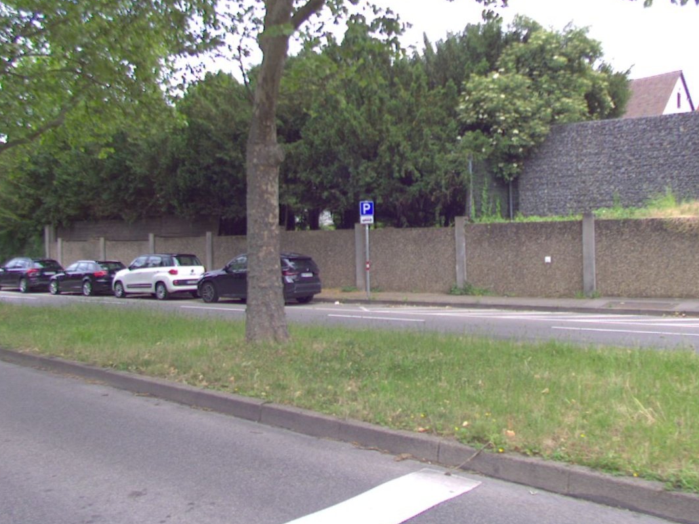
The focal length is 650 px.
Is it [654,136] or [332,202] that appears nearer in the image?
[654,136]

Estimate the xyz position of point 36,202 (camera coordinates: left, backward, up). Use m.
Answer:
(16.79, -36.31, 3.13)

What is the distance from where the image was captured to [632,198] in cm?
1955

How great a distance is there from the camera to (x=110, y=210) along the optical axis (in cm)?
3223

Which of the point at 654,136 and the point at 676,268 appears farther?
the point at 654,136

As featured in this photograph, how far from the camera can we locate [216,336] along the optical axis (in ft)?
33.7

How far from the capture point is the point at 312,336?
931cm

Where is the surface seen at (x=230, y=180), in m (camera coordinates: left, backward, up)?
(4.57, -25.70, 3.11)

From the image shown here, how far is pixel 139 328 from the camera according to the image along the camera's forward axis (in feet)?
38.8

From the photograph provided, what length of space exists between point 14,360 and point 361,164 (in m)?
13.8

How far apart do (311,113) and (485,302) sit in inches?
348

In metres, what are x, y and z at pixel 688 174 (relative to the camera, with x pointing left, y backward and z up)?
(-9.97, -18.60, 2.51)

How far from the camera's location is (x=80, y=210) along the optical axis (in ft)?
112

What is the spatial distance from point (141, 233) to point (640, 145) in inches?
876

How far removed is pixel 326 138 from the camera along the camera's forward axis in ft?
73.7

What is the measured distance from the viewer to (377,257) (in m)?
22.1

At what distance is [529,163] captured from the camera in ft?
70.3

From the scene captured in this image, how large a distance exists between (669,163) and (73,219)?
95.2ft

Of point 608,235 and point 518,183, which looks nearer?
point 608,235

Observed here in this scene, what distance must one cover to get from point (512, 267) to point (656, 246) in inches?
160

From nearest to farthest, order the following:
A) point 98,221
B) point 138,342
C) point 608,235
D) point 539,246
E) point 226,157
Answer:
point 138,342 → point 608,235 → point 539,246 → point 226,157 → point 98,221

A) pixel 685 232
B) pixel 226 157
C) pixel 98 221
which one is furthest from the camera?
pixel 98 221

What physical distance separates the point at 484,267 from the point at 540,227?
2.12 metres
